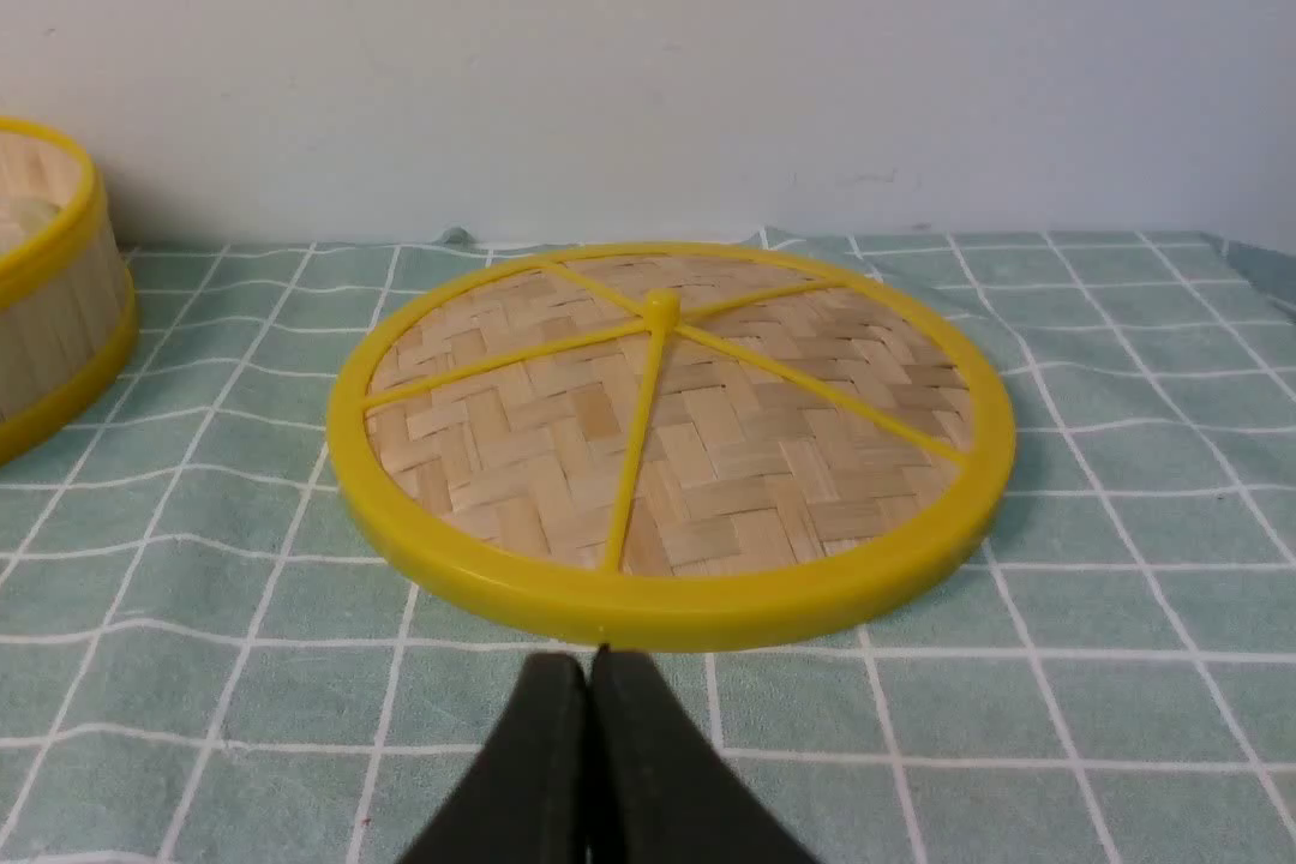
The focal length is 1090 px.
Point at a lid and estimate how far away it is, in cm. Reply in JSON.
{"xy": [673, 445], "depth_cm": 37.4}
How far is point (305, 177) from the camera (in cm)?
56.3
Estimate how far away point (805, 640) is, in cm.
33.5
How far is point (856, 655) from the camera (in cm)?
33.0
